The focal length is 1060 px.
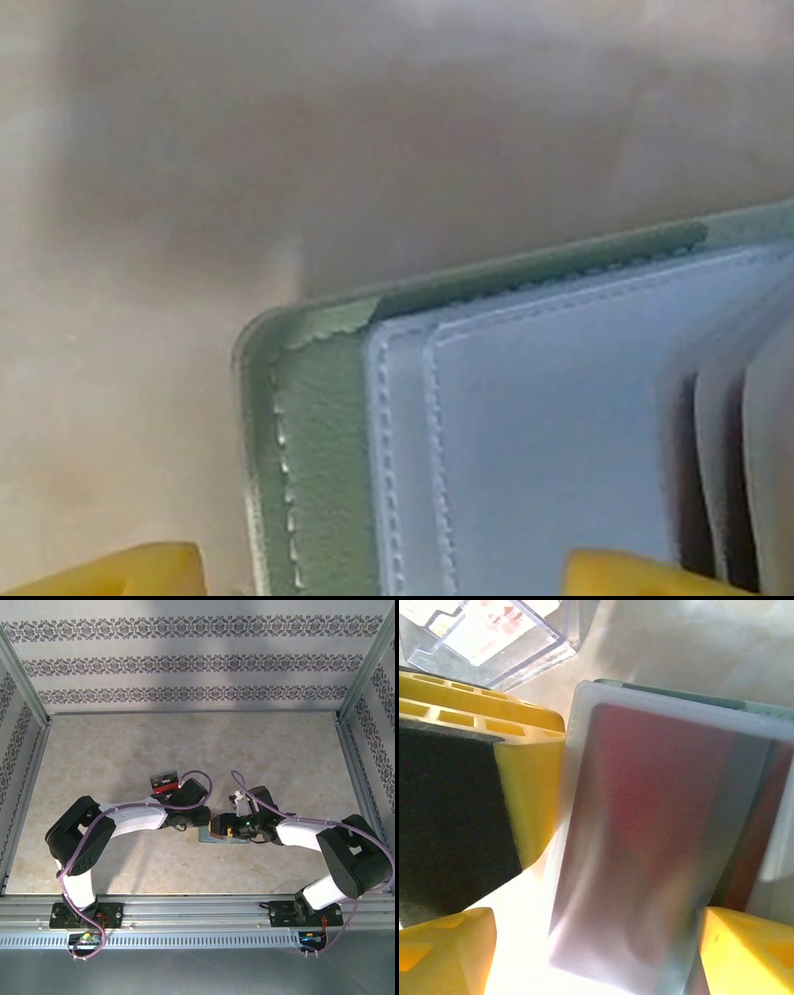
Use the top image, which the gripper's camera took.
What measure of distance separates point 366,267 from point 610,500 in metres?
0.04

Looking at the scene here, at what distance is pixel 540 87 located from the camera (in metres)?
0.12

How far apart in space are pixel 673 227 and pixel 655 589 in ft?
0.17

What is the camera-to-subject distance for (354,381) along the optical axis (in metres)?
0.11

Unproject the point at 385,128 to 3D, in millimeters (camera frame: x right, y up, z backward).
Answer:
(-1, 18, -111)

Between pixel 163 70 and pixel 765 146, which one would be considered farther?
pixel 765 146

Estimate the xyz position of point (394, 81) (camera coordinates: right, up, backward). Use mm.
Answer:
(0, 23, -111)

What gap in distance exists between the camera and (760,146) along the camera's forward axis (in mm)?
129

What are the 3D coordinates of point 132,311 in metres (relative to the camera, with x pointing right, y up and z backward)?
(-0.026, -0.001, -0.104)

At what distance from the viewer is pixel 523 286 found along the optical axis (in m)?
0.12

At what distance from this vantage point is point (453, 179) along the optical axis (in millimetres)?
115

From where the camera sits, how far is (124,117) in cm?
10.1

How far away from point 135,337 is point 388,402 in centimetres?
2.7

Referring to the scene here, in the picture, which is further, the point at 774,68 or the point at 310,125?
the point at 774,68

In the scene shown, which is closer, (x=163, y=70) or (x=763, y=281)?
(x=163, y=70)

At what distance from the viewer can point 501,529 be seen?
117 millimetres

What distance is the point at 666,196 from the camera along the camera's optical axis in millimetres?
125

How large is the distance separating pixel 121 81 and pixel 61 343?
26mm

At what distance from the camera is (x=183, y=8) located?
10.2 cm

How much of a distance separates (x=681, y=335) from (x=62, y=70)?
0.242 ft
